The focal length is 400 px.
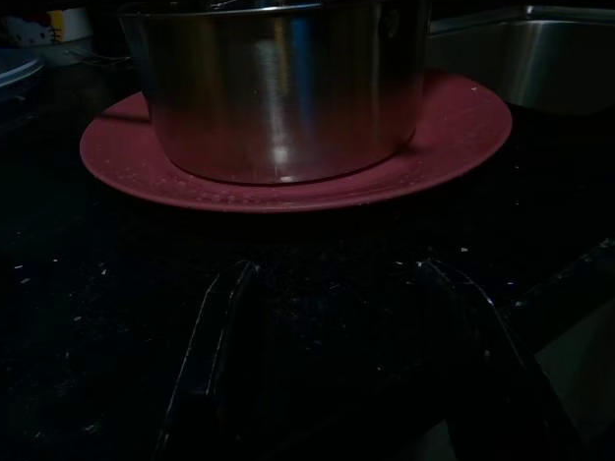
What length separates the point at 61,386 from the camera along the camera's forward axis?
11.2 centimetres

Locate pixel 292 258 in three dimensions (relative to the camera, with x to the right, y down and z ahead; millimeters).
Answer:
(-5, 9, 136)

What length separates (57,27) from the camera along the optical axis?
18.26 inches

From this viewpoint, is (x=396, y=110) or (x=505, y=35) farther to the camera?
(x=505, y=35)

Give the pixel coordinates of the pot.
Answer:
[287, 91]

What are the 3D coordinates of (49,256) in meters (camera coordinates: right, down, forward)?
(-0.107, 0.011, 0.164)

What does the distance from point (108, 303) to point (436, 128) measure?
155mm

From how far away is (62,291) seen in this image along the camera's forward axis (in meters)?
0.145

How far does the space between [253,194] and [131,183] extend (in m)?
0.044

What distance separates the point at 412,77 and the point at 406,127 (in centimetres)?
2.4

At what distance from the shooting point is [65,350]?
123 millimetres

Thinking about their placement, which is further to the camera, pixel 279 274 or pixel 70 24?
pixel 70 24

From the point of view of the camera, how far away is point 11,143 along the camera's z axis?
279mm

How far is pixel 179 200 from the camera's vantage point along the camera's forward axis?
0.454 feet

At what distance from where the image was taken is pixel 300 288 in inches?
4.88

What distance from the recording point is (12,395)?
0.111 meters

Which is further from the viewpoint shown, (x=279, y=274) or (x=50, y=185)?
(x=50, y=185)

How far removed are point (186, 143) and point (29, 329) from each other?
8.9 cm
